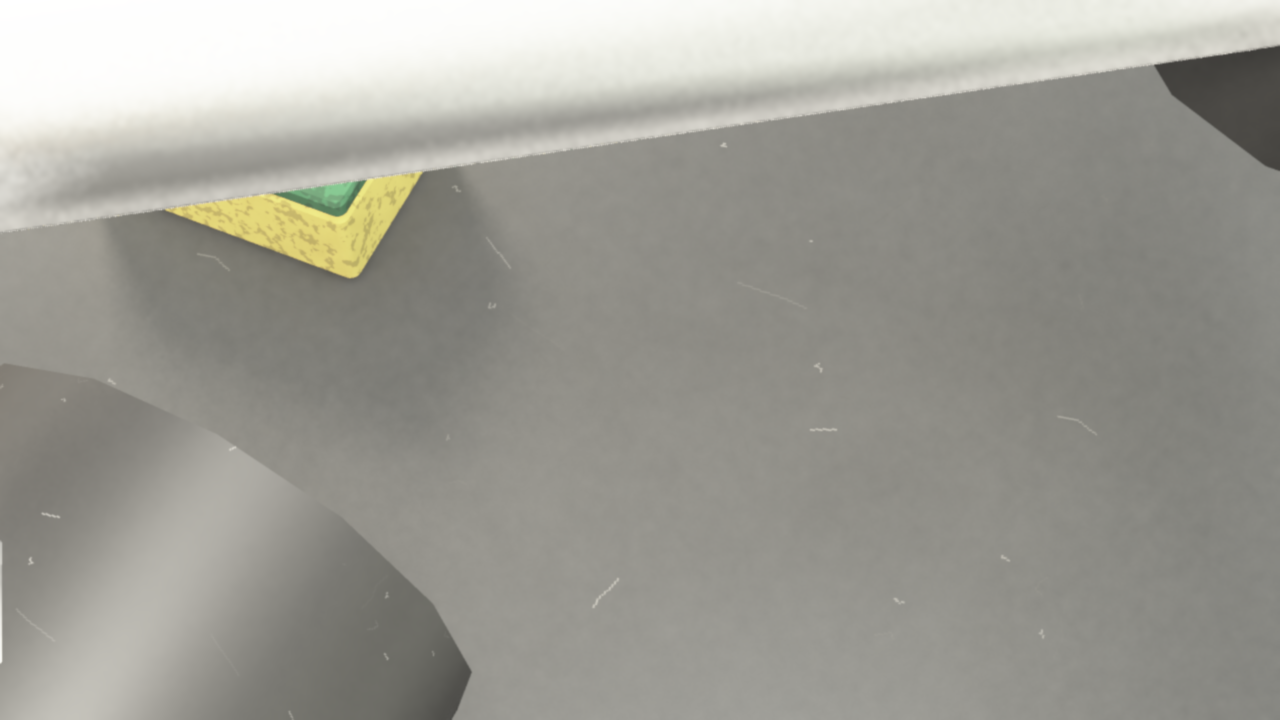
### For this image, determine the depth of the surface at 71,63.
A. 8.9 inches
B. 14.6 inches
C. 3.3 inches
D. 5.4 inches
A

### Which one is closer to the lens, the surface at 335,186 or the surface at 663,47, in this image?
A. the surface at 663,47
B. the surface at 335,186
A

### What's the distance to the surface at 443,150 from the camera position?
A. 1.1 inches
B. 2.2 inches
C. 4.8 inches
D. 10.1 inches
D

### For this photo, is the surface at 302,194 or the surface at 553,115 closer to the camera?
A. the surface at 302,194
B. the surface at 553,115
B

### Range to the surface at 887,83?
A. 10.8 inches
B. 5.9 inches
A

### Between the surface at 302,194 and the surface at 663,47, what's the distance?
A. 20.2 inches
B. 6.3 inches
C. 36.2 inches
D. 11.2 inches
D

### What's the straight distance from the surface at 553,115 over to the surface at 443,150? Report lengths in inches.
0.6 inches

